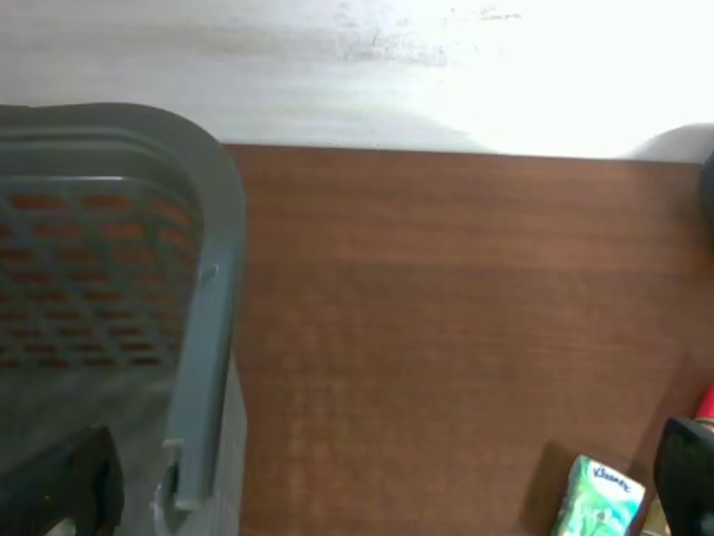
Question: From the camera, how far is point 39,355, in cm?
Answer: 43.3 centimeters or so.

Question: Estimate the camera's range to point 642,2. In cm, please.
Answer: Somewhere near 44.8 centimeters.

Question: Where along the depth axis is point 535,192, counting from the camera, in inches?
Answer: It's about 23.1 inches away.

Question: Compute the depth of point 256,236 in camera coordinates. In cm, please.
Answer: It's 56.3 centimeters away.

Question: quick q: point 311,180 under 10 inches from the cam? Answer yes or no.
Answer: No.

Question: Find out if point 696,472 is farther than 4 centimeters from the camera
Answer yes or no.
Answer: Yes.

